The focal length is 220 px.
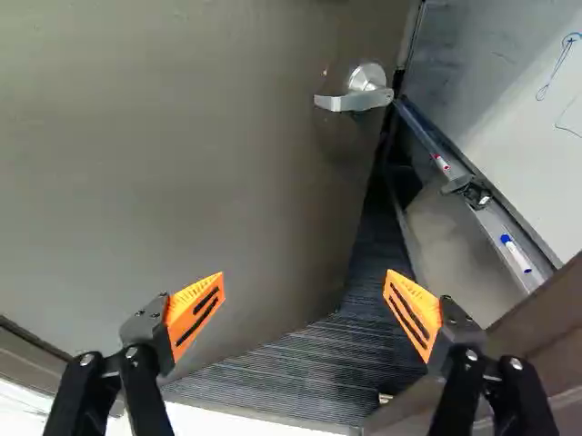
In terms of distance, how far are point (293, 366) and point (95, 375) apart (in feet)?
3.405

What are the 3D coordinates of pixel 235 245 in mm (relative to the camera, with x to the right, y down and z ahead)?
(-167, 47, 574)

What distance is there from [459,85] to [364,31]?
82.1 centimetres

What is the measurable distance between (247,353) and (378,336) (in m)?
0.630

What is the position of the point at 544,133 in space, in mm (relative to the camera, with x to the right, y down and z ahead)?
(626, -242, 533)

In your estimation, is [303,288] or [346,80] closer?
[346,80]

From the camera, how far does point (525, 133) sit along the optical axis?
0.590 meters

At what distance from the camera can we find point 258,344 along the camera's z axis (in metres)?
1.020

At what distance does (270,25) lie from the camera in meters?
0.319

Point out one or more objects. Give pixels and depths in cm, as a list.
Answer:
- silver lever handle (354, 98): 37.5 cm
- whiteboard (536, 118): 55.5 cm
- tray (491, 227): 63.0 cm

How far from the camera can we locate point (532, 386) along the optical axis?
0.089m

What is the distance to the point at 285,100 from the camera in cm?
39.6

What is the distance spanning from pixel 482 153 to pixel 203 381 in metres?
1.416

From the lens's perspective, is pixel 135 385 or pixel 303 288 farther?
pixel 303 288

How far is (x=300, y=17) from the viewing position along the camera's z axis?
0.326m

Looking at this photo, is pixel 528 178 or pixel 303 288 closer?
pixel 528 178

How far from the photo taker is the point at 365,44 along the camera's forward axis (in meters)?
0.384

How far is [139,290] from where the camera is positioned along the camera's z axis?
542 mm
